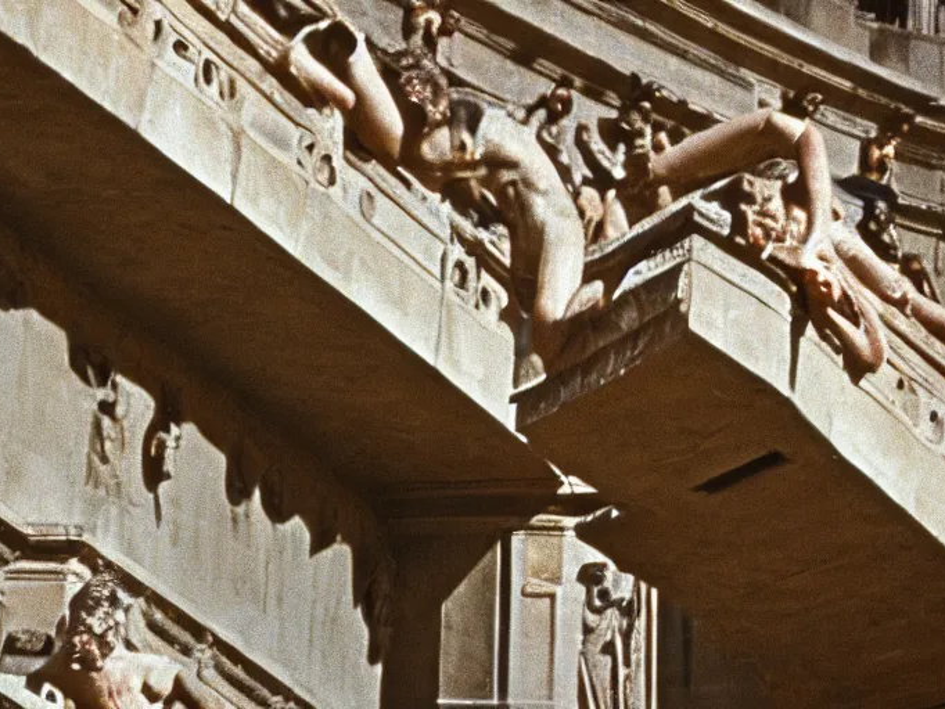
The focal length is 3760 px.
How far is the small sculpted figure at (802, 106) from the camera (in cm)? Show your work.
Opposite edges: (781, 103), (823, 103)
True size ≈ 26.5 cm
Size in the image = 823 - 781 = 42 px
Distance = focal length * true size / size in the image = 3760 * 26.5 / 42 = 2372.4 cm
